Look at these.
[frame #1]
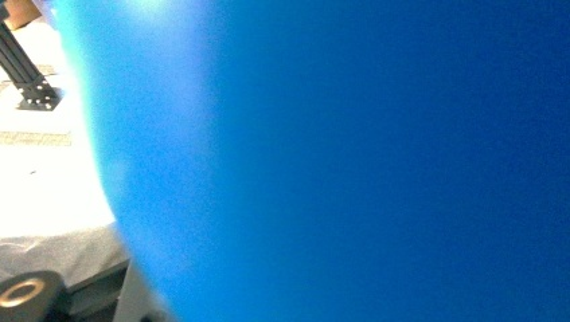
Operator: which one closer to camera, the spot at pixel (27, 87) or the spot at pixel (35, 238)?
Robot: the spot at pixel (35, 238)
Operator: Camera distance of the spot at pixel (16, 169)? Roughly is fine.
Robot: 119 centimetres
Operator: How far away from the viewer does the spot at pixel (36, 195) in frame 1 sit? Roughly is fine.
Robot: 110 centimetres
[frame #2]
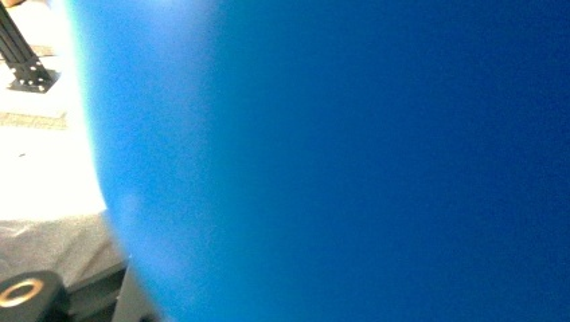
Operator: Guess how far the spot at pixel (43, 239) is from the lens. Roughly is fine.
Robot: 37 centimetres
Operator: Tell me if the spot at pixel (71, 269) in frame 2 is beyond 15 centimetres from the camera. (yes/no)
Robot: yes
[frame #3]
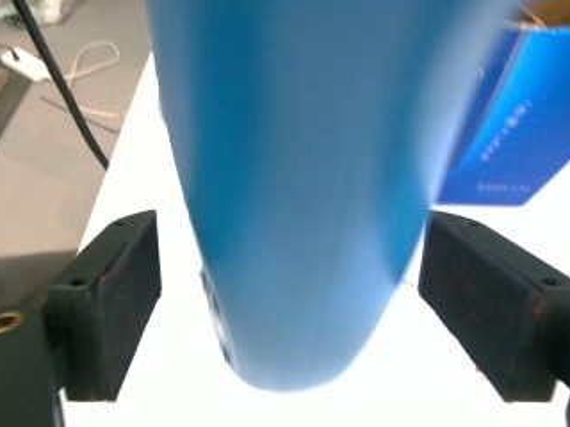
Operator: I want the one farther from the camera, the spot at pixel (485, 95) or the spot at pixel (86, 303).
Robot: the spot at pixel (485, 95)
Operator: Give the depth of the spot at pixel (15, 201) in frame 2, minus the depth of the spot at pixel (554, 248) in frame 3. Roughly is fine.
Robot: 67 centimetres
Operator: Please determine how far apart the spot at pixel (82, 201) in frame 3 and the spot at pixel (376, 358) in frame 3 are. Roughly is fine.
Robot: 108 centimetres
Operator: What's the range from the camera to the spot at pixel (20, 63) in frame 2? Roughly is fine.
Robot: 134 centimetres
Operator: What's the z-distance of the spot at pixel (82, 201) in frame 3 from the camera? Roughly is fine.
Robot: 111 centimetres
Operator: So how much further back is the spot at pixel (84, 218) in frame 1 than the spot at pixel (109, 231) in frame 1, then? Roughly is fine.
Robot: 61 centimetres
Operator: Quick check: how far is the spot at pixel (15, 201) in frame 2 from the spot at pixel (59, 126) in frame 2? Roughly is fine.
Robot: 40 centimetres
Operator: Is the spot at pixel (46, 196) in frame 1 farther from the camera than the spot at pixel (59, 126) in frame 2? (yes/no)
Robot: no
